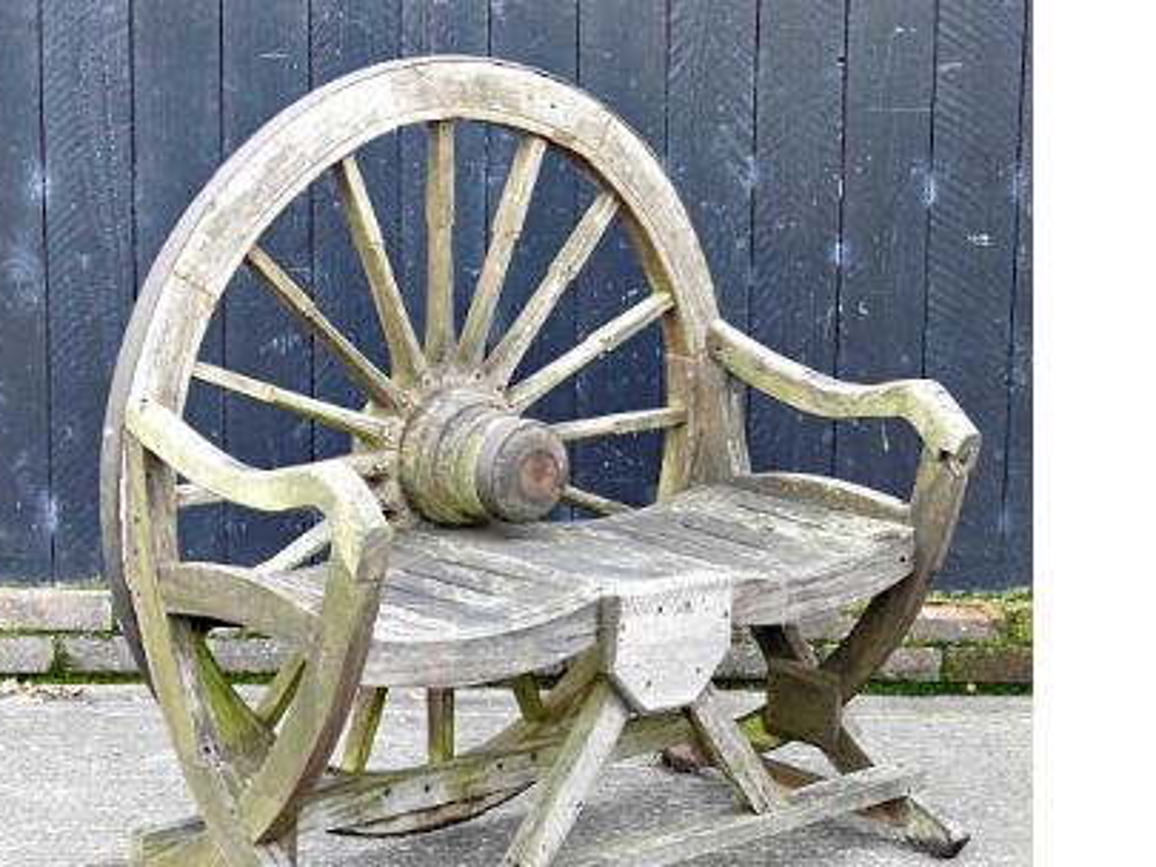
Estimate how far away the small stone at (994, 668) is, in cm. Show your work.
Opposite edges: (944, 665), (1033, 665)
Real span ~ 18.5 cm
Span in the image = 1033 - 944 = 89 px
Focal length ~ 2050 px
Distance from the camera = focal length * real span / span in the image = 2050 * 18.5 / 89 = 426.1 cm
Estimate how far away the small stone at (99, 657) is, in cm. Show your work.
Opposite edges: (62, 654), (131, 655)
Real span ~ 14.3 cm
Span in the image = sqrt((131 - 62)**2 + (655 - 654)**2) = 69 px
Distance from the camera = focal length * real span / span in the image = 2050 * 14.3 / 69 = 424.9 cm
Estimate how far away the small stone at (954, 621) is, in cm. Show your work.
Opposite edges: (913, 624), (998, 629)
Real span ~ 17.7 cm
Span in the image = sqrt((998 - 913)**2 + (629 - 624)**2) = 85 px
Distance from the camera = focal length * real span / span in the image = 2050 * 17.7 / 85 = 426.9 cm
